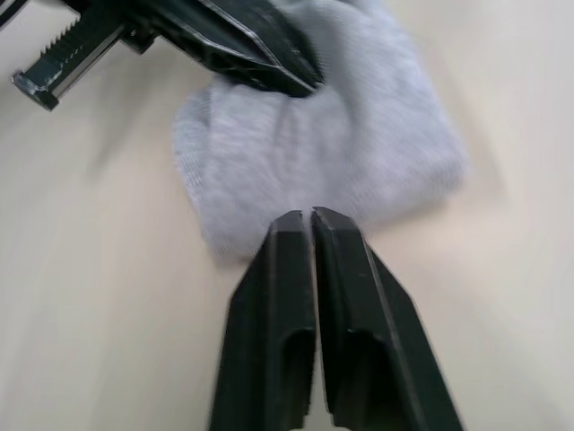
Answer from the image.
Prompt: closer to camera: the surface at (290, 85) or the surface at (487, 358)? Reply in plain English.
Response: Between the surface at (290, 85) and the surface at (487, 358), the one closer to the camera is the surface at (487, 358).

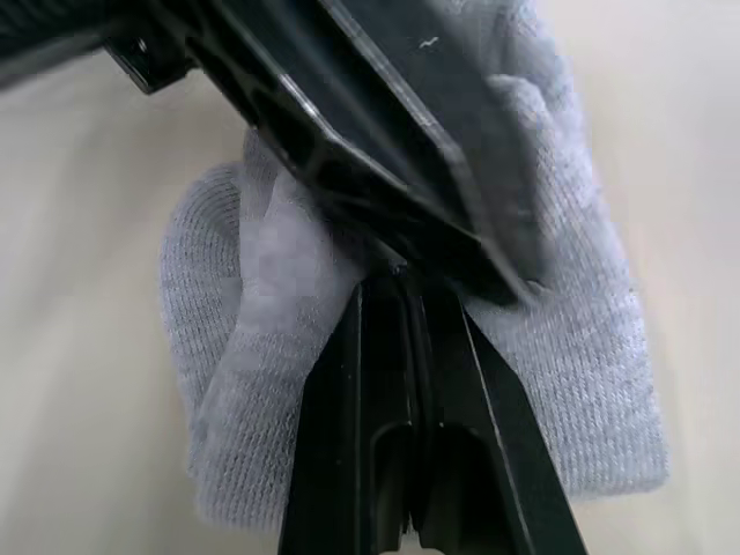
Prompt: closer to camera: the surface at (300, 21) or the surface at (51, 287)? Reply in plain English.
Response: Between the surface at (300, 21) and the surface at (51, 287), the one closer to the camera is the surface at (300, 21).

